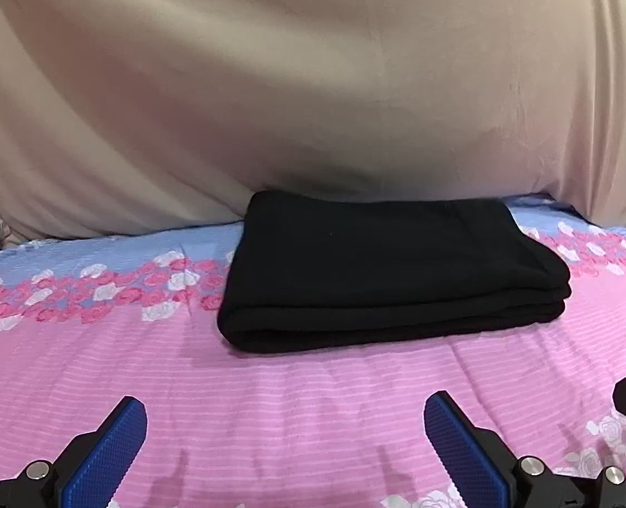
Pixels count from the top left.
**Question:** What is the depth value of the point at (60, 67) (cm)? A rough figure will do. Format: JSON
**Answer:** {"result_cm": 28}

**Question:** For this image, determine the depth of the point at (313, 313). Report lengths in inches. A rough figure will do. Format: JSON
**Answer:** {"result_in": 9}

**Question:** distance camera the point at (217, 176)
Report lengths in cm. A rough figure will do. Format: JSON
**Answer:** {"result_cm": 40}

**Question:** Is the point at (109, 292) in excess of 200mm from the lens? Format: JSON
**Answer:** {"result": true}

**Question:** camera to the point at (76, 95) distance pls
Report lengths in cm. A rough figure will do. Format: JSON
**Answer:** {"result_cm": 31}

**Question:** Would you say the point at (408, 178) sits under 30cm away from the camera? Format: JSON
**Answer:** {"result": false}

